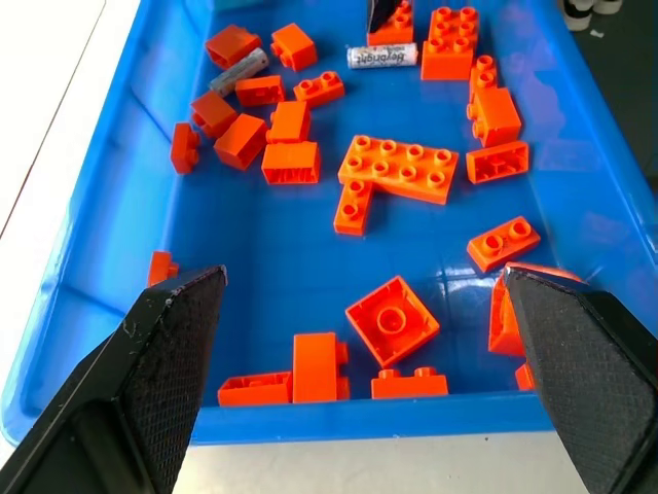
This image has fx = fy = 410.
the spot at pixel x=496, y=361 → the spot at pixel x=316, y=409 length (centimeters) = 9
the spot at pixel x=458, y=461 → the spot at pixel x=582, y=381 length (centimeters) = 10
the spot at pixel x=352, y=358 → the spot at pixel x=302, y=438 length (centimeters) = 6
